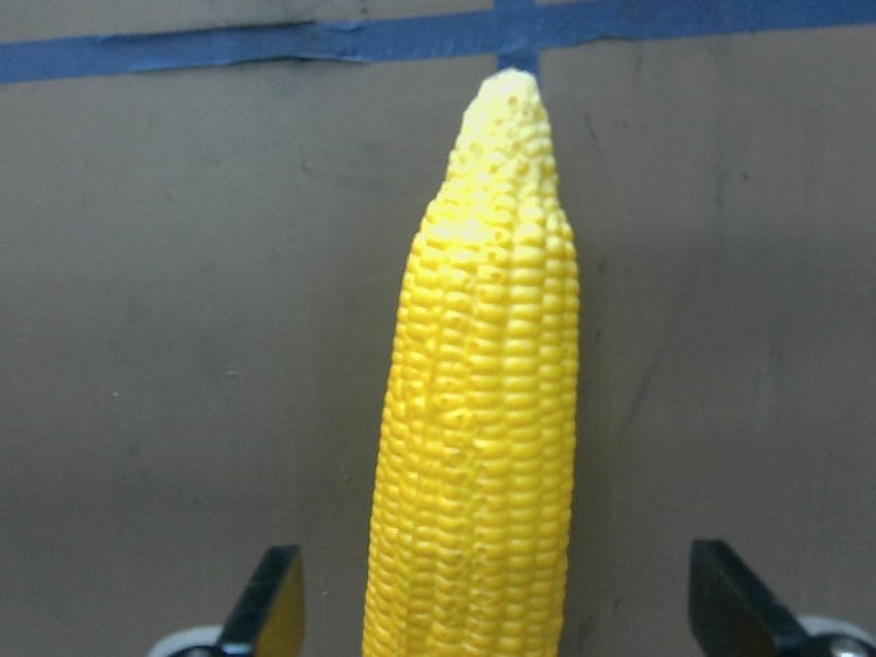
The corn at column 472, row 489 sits 0.033 m from the gripper's fingertips.
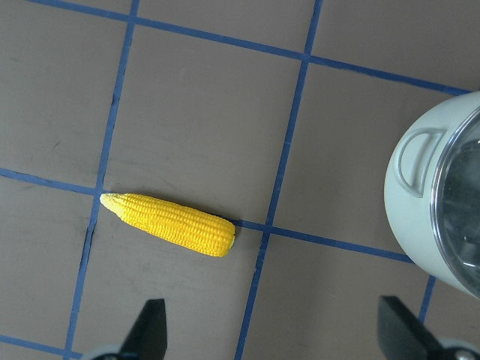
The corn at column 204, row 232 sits 0.284 m from the gripper's fingertips.
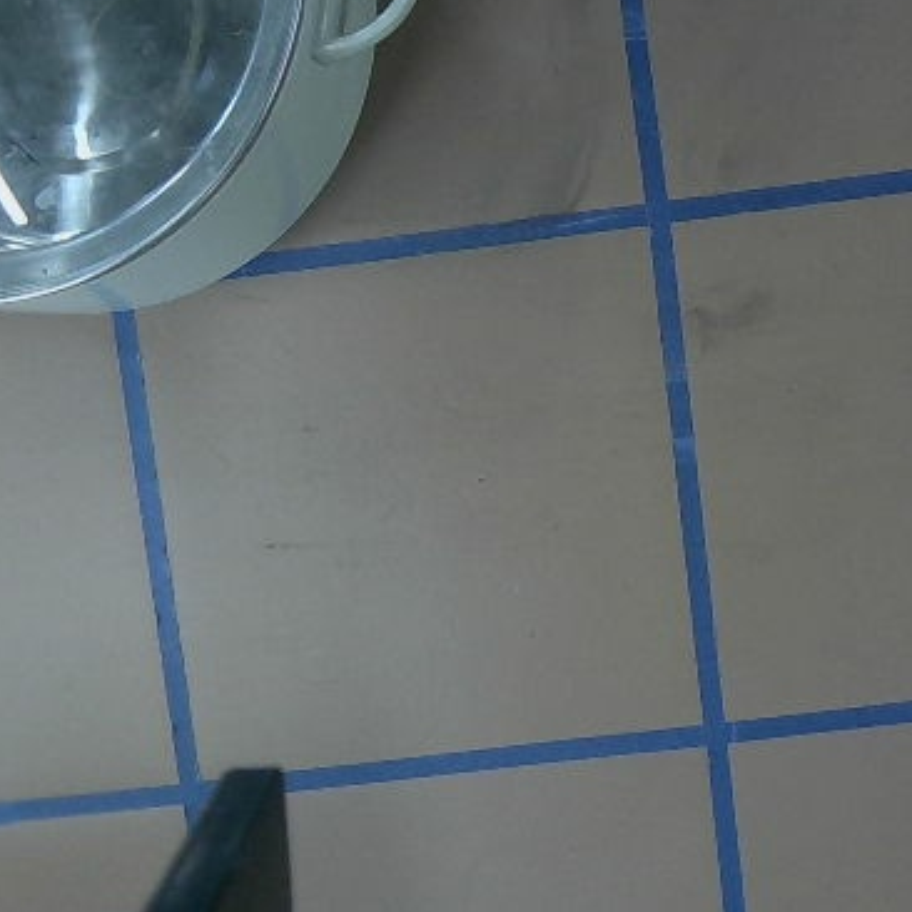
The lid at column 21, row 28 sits 0.378 m from the gripper's fingertips.
